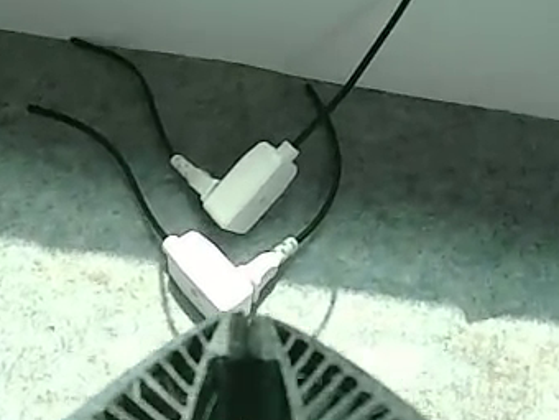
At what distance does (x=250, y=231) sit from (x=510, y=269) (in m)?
0.15

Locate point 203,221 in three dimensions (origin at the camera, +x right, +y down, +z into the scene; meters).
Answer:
(-0.044, 0.007, 0.427)

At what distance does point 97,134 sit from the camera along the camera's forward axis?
44.4 cm

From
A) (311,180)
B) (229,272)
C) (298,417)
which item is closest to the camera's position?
(298,417)

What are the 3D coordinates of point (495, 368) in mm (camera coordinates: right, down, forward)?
(115, 84, 395)

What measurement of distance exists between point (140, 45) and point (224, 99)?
0.07 metres

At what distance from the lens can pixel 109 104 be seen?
463 millimetres

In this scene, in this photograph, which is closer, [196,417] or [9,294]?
[196,417]

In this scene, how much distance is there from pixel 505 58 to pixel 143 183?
0.23 m

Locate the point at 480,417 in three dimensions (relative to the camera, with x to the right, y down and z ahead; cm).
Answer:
(10.3, 10.6, 38.1)

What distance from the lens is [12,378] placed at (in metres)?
0.38

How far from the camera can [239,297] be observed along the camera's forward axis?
37.4 centimetres

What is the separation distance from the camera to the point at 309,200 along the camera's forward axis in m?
0.44

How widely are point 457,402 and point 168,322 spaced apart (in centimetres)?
15.6

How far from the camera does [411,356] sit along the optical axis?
39.5 cm

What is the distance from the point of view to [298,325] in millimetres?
400

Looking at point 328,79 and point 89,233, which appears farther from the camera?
point 328,79

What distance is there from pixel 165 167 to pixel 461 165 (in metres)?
0.18

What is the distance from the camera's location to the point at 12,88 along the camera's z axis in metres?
0.47

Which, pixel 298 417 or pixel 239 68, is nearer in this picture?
pixel 298 417

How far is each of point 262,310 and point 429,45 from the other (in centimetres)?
18.8

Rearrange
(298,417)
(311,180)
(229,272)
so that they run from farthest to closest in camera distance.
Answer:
1. (311,180)
2. (229,272)
3. (298,417)

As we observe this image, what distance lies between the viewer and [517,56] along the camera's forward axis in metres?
0.44
